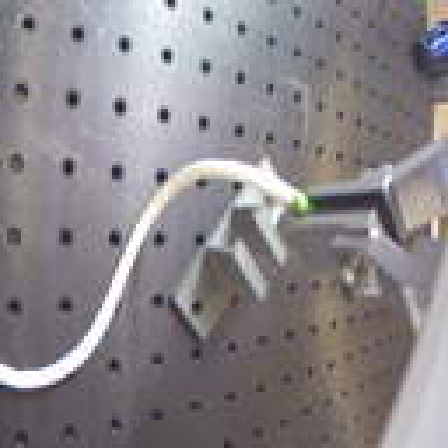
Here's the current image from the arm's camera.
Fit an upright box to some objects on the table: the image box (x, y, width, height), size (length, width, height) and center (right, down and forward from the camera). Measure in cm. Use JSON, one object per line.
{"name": "gray metal bracket", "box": [175, 186, 112, 154], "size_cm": [7.9, 3.1, 3.0], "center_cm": [1.1, 1.3, 20.2]}

